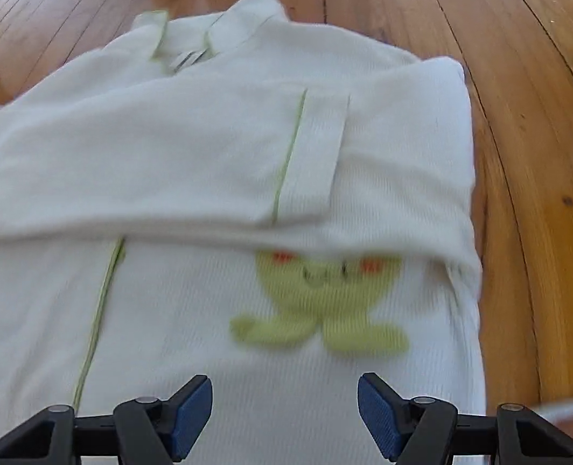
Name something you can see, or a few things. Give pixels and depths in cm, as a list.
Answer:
- sleeve [193, 162]: 28.1 cm

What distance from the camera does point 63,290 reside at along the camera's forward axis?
0.257 metres

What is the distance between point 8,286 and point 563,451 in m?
0.351

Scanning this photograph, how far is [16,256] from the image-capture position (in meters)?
0.278

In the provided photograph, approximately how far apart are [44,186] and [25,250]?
57 mm

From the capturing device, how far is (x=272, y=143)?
281 mm

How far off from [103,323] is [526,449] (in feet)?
0.811

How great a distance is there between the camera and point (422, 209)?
0.792ft

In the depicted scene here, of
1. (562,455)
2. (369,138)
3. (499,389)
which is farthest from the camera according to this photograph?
(369,138)

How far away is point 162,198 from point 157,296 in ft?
0.229

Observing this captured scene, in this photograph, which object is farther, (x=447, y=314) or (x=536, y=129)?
(x=536, y=129)

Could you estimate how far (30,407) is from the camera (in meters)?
0.217

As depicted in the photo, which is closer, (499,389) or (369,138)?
(499,389)

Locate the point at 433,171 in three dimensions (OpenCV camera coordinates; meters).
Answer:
(0.098, -0.043, 0.257)

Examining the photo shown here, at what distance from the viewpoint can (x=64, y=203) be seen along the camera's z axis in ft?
0.929

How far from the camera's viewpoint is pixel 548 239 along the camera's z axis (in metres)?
0.245

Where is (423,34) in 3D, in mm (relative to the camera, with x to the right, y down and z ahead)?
(141, -211, 366)

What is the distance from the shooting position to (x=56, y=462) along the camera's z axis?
0.183 ft
